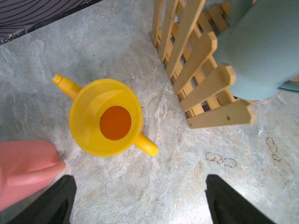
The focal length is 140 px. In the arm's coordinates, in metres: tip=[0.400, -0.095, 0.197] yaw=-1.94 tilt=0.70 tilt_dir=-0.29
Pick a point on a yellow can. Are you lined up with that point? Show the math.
Yellow can: at (90, 106)
Going straight down, the gripper lands at: (145, 152)
Error right in the image ≈ -0.067 m
Error up in the image ≈ 0.062 m
Image right, in the arm's axes = (cos(yaw), sin(yaw)) = (cos(-1.94), sin(-1.94)) = (-0.361, -0.933)
Image up, in the arm's axes = (-sin(yaw), cos(yaw)) = (0.933, -0.361)
Move = error right × image right + error up × image up = -0.067 × (-0.361, -0.933) + 0.062 × (0.933, -0.361) = (0.082, 0.040) m
Goal = tip + move = (0.400, -0.095) + (0.082, 0.040) = (0.482, -0.055) m
Length of the move = √(0.082² + 0.040²) = 0.091 m
Lined up (within 0.02 m)? 0.091 ≥ 0.02, so no
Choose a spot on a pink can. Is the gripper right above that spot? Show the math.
Pink can: at (15, 161)
Going straight down, the gripper lands at: (145, 152)
Error right in the image ≈ -0.178 m
Error up in the image ≈ -0.003 m
Image right, in the arm's axes = (cos(yaw), sin(yaw)) = (cos(-1.94), sin(-1.94)) = (-0.361, -0.933)
Image up, in the arm's axes = (-sin(yaw), cos(yaw)) = (0.933, -0.361)
Move = error right × image right + error up × image up = -0.178 × (-0.361, -0.933) + (-0.003) × (0.933, -0.361) = (0.061, 0.167) m
Goal = tip + move = (0.400, -0.095) + (0.061, 0.167) = (0.461, 0.072) m
Length of the move = √(0.061² + 0.167²) = 0.178 m
Lined up (within 0.02 m)? 0.178 ≥ 0.02, so no
